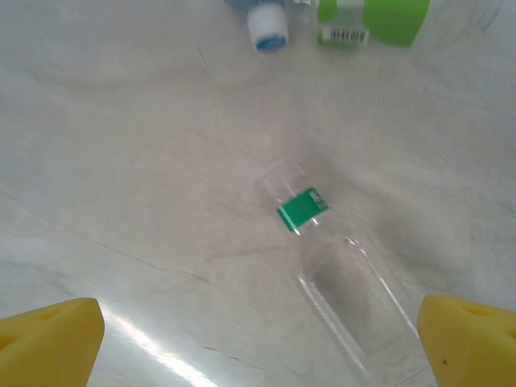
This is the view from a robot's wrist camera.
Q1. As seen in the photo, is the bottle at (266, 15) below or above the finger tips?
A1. Above.

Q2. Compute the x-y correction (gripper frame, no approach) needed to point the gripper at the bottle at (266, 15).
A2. Right 0.7 centimeters, then up 8.9 centimeters.

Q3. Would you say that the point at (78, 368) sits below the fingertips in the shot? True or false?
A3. True.

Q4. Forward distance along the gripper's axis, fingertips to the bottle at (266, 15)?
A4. 20.5 centimeters.

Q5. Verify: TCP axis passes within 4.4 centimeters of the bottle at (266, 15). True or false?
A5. False.

